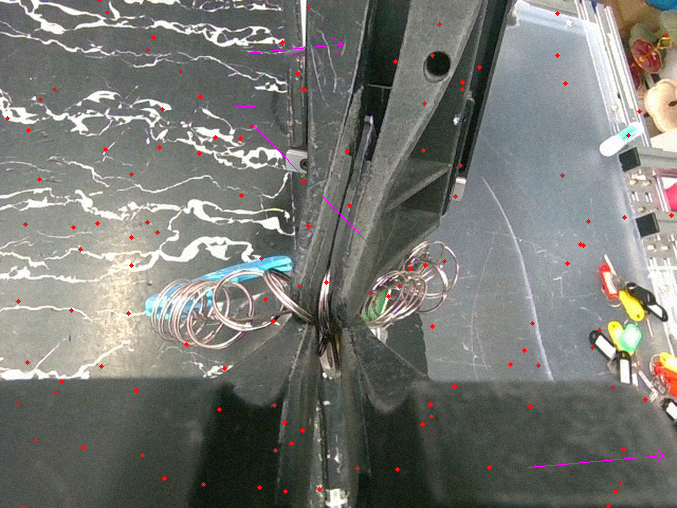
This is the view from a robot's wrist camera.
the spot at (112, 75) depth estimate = 42.3 centimetres
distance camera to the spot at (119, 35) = 43.7 centimetres
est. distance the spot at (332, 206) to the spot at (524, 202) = 51.4 centimetres
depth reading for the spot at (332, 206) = 11.7 centimetres
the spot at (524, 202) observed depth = 55.6 centimetres
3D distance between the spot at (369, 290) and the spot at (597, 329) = 53.6 centimetres
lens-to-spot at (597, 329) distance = 53.8 centimetres
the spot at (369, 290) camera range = 13.0 centimetres
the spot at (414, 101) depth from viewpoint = 12.0 centimetres
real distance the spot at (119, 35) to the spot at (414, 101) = 44.7 centimetres
